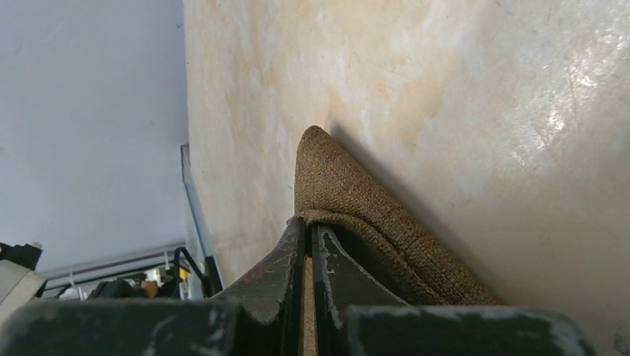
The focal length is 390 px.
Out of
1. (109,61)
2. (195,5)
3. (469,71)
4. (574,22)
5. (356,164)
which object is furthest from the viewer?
(109,61)

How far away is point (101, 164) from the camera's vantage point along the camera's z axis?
616 millimetres

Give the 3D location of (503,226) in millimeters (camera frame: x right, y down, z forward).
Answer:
(44, 11, 90)

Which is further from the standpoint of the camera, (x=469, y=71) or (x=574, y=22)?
(x=469, y=71)

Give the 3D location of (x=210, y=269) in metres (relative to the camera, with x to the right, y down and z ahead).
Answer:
(-0.140, 0.124, 0.530)

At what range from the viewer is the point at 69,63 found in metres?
0.49

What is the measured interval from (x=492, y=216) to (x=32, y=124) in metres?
0.61

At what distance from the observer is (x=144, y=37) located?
499 millimetres

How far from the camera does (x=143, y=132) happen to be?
0.60m

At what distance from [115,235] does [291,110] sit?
2.213 feet

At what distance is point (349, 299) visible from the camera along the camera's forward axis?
0.07 m

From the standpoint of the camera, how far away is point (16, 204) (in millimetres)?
606

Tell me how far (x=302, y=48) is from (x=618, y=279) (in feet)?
0.46

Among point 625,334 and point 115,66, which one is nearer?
point 625,334

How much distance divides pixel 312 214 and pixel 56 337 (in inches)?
4.68

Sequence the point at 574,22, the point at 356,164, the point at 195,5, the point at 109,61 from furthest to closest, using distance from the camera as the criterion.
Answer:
the point at 109,61
the point at 195,5
the point at 356,164
the point at 574,22

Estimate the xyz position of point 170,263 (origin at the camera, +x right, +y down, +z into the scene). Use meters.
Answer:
(-0.288, 0.170, 0.783)

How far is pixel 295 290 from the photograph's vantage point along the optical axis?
0.262ft

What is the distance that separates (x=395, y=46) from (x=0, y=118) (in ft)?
1.91

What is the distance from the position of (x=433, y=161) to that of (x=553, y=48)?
0.04 metres

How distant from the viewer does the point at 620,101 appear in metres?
0.06

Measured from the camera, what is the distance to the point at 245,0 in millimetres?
233

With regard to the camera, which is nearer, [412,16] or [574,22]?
[574,22]
